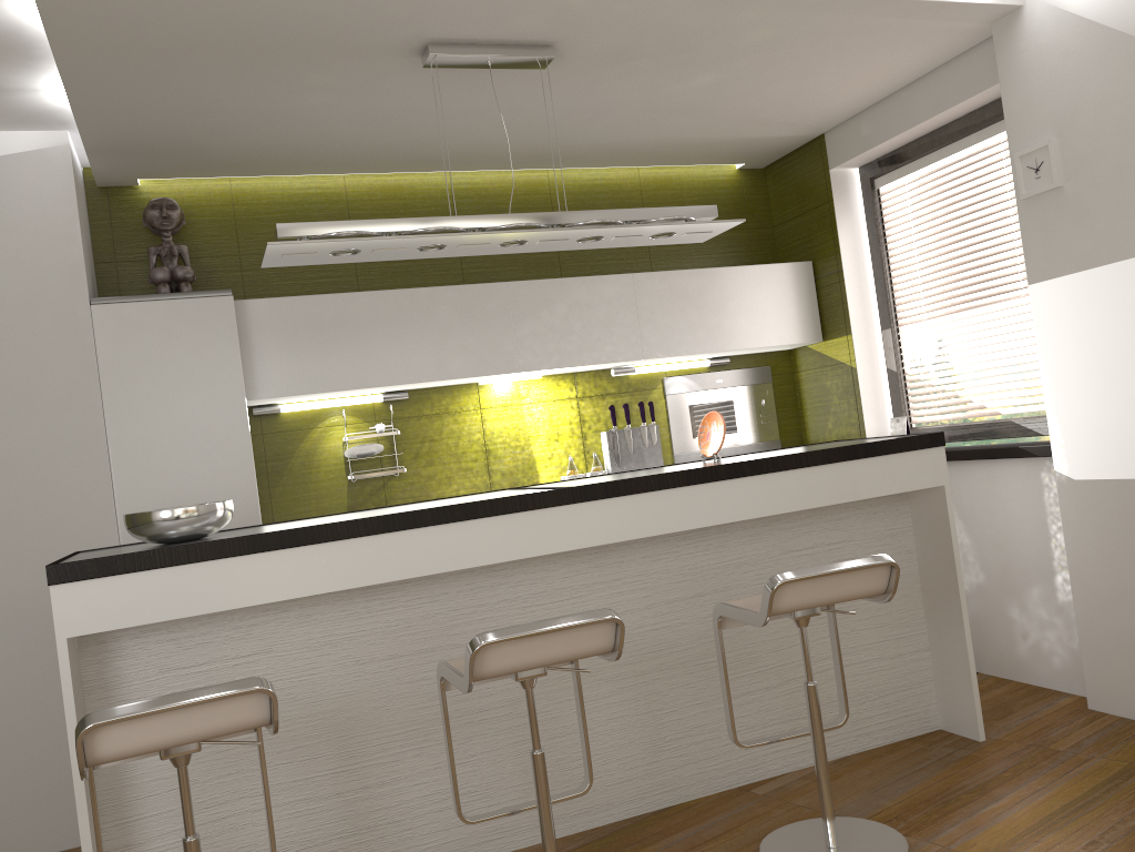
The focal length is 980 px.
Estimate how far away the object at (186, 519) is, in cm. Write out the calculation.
Opposite edges: (127, 530), (232, 515)
True size ≈ 32.3 cm
Size in the image = sqrt((232 - 127)^2 + (530 - 515)^2) = 106 px
Distance from the camera = focal length * true size / size in the image = 980 * 32.3 / 106 = 298.6 cm
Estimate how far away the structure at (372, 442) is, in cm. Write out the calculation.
Opposite edges: (390, 404), (402, 474)
True size ≈ 33.3 cm
Size in the image = sqrt((402 - 390)^2 + (474 - 404)^2) = 71 px
Distance from the camera = focal length * true size / size in the image = 980 * 33.3 / 71 = 459.6 cm
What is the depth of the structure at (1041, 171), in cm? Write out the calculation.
Opposite edges: (1055, 138), (1019, 198)
True size ≈ 26.2 cm
Size in the image = sqrt((1055 - 1019)^2 + (198 - 138)^2) = 70 px
Distance from the camera = focal length * true size / size in the image = 980 * 26.2 / 70 = 366.8 cm
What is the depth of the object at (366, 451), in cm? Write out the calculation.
Opposite edges: (344, 454), (383, 448)
True size ≈ 18.7 cm
Size in the image = sqrt((383 - 344)^2 + (454 - 448)^2) = 39 px
Distance from the camera = focal length * true size / size in the image = 980 * 18.7 / 39 = 469.9 cm
